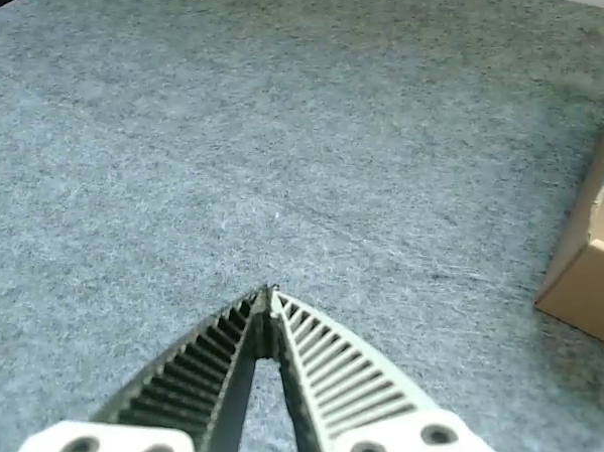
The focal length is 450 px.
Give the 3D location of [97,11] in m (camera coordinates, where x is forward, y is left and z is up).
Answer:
(0.382, 0.172, 0.180)

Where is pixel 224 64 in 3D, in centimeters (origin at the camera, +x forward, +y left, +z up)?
(32.8, 5.6, 11.6)

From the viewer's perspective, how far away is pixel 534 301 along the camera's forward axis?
0.672 feet

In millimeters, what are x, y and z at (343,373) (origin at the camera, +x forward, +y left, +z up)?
(94, -9, -31)

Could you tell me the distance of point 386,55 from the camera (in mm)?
330

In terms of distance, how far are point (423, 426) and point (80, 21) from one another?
410 mm

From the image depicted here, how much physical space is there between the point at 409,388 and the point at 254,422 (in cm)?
10.6

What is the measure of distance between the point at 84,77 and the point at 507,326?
1.024 ft

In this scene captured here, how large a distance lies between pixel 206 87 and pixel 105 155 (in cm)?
8.4

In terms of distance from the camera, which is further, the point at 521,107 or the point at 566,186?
the point at 521,107

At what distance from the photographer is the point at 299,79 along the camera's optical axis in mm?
316

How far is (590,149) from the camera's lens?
266 mm

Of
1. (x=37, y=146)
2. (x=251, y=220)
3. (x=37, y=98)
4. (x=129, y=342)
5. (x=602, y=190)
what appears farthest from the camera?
(x=37, y=98)

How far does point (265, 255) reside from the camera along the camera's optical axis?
22.5 centimetres

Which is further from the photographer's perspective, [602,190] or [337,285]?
[337,285]

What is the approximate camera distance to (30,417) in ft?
0.590

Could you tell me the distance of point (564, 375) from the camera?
7.29 inches

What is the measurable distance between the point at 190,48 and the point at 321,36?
0.326ft

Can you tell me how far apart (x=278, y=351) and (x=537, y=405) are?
122 millimetres

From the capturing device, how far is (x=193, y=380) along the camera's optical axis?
91mm

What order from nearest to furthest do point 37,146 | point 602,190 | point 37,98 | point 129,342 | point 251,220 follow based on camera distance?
1. point 602,190
2. point 129,342
3. point 251,220
4. point 37,146
5. point 37,98

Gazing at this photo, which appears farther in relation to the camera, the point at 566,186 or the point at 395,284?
the point at 566,186

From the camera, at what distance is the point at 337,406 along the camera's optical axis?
8.7 centimetres
